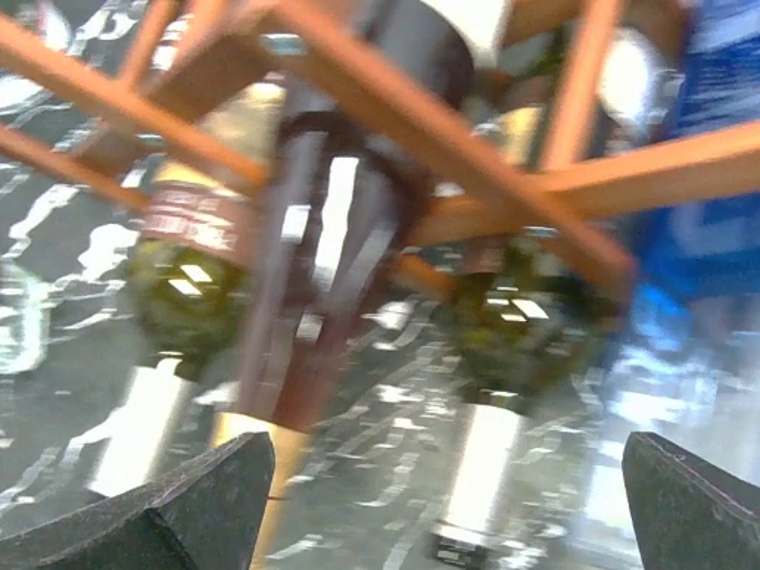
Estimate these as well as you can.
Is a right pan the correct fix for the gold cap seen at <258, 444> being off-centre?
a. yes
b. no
b
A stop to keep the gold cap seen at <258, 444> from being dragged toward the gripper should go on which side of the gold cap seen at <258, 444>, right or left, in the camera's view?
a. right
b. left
a
